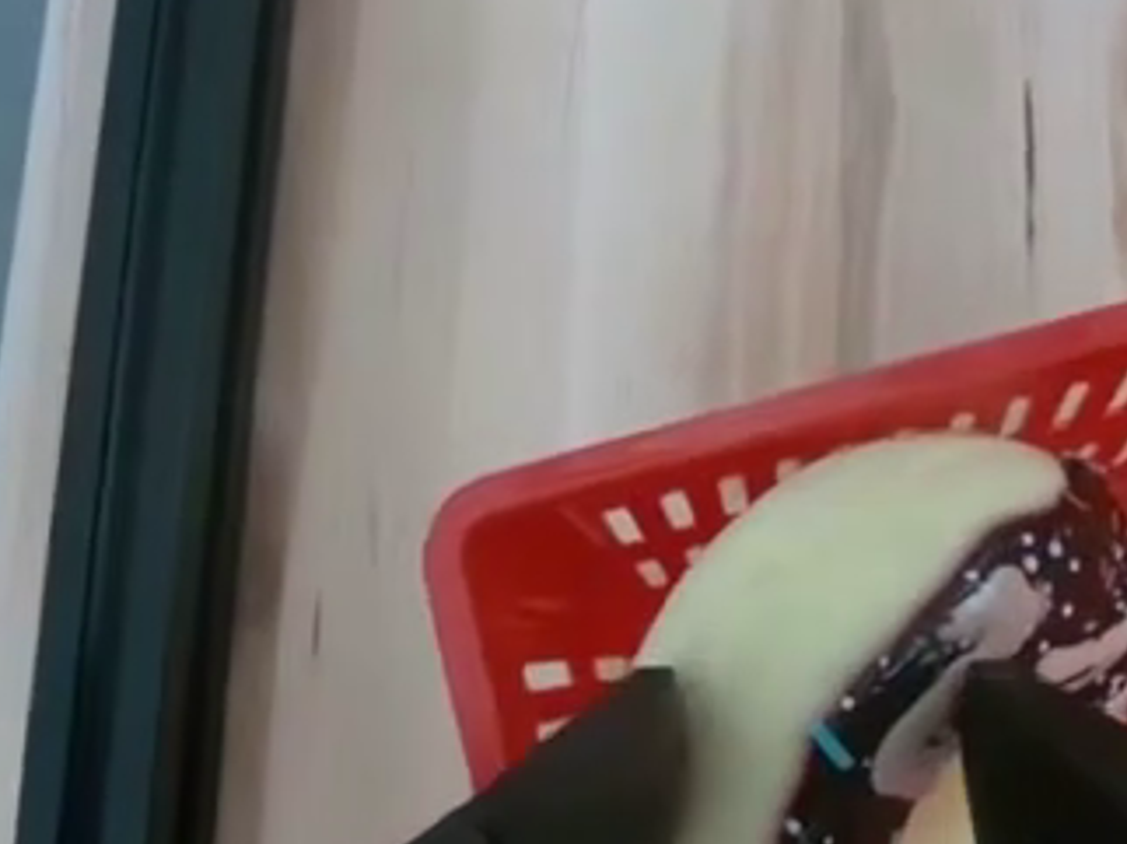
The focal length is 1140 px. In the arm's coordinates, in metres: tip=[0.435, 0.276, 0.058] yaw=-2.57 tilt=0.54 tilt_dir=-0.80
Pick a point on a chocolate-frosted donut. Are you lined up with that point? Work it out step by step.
Chocolate-frosted donut: pixel (904, 684)
Going straight down, the gripper lands at: (833, 709)
Offset right in the image ≈ 0.007 m
Offset up in the image ≈ 0.002 m
Image right, in the arm's axes = (cos(yaw), sin(yaw)) = (cos(-2.57), sin(-2.57)) = (-0.841, -0.541)
Image up, in the arm's axes = (-sin(yaw), cos(yaw)) = (0.541, -0.841)
Move = offset right · image right + offset up · image up = 0.007 · (-0.841, -0.541) + 0.002 · (0.541, -0.841) = (-0.005, -0.005) m
Target = tip + move = (0.435, 0.276) + (-0.005, -0.005) = (0.430, 0.271) m
Length of the move = √((-0.005)² + (-0.005)²) = 0.007 m
Lined up (within 0.02 m)? 0.007 < 0.02, so yes
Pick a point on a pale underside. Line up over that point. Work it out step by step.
Pale underside: pixel (719, 744)
Going straight down, the gripper lands at: (833, 709)
Offset right in the image ≈ -0.009 m
Offset up in the image ≈ -0.003 m
Image right, in the arm's axes = (cos(yaw), sin(yaw)) = (cos(-2.57), sin(-2.57)) = (-0.841, -0.541)
Image up, in the arm's axes = (-sin(yaw), cos(yaw)) = (0.541, -0.841)
Move = offset right · image right + offset up · image up = -0.009 · (-0.841, -0.541) + (-0.003) · (0.541, -0.841) = (0.006, 0.007) m
Target = tip + move = (0.435, 0.276) + (0.006, 0.007) = (0.441, 0.283) m
Length of the move = √(0.006² + 0.007²) = 0.009 m
Lined up to begin with (within 0.02 m)? 0.009 < 0.02, so yes
